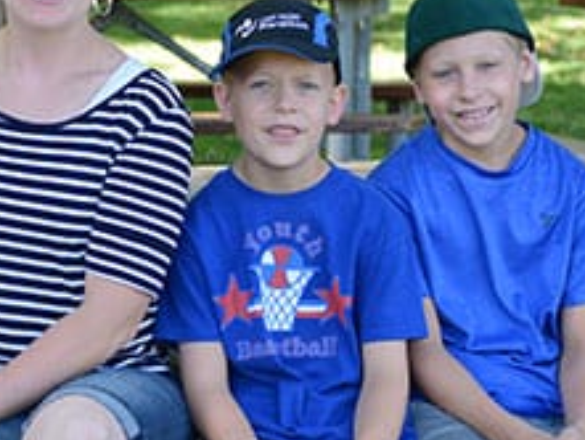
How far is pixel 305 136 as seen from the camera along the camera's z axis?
360 cm

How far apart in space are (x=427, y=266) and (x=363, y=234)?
7.3 inches

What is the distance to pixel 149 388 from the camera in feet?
11.6

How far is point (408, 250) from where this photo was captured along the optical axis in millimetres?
3614

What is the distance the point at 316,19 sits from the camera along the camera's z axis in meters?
3.61

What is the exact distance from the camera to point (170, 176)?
3573 mm

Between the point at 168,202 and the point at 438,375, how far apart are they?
547 millimetres

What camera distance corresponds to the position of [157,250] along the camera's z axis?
11.6ft

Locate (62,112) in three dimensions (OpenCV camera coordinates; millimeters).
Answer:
(-386, -180, 3588)

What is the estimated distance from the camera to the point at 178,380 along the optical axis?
367cm

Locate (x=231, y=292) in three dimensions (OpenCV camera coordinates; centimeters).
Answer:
(-10, 12, 361)

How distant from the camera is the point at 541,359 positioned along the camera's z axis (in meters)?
3.74

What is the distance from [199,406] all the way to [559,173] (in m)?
0.78

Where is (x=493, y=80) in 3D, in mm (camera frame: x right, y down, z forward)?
(348, -240, 3741)

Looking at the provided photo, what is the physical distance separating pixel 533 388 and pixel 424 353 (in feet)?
0.69

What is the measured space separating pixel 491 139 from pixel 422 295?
333 mm

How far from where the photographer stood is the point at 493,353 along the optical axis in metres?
3.73

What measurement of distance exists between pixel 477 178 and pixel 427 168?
0.09 meters
